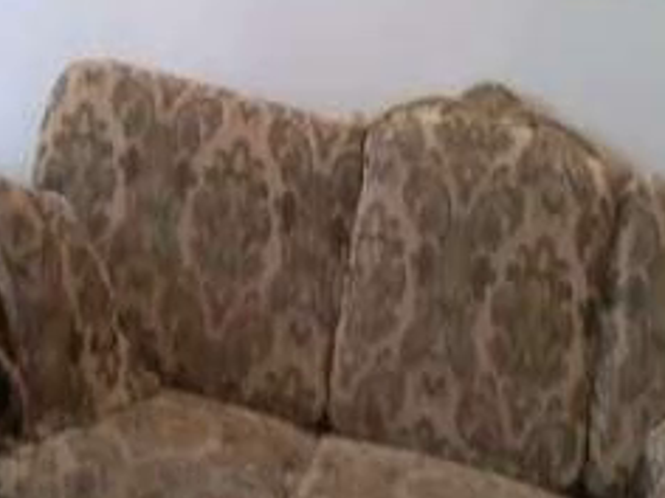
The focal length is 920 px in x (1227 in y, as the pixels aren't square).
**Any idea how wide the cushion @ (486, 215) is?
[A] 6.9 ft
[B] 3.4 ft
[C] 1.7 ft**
C

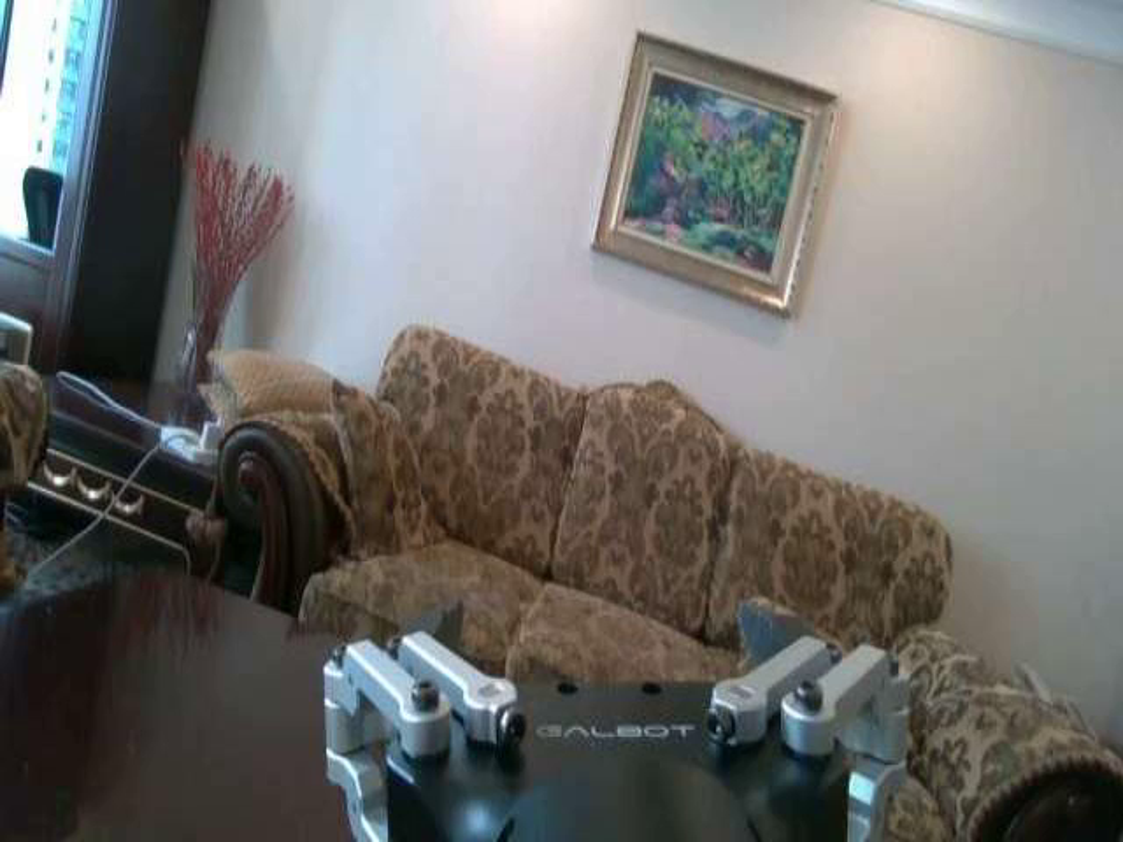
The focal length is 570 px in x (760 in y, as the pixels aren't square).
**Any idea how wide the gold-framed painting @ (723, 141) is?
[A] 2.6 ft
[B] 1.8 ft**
A

